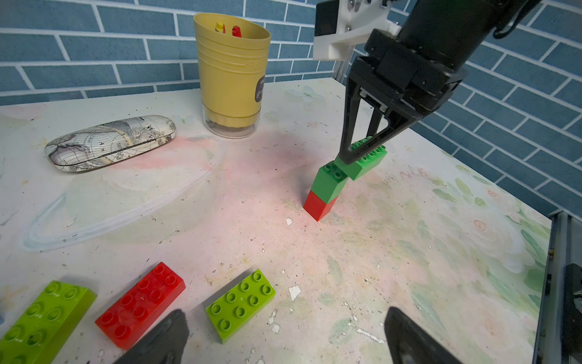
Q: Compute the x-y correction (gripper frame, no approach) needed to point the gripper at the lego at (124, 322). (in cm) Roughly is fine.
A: 14 cm to the left / 8 cm down.
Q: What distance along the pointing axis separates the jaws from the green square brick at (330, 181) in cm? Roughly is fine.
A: 18 cm.
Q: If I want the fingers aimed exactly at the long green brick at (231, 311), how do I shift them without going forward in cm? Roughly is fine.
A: 5 cm to the left / 10 cm down.
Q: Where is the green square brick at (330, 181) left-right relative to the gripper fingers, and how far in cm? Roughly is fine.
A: 6 cm to the right.
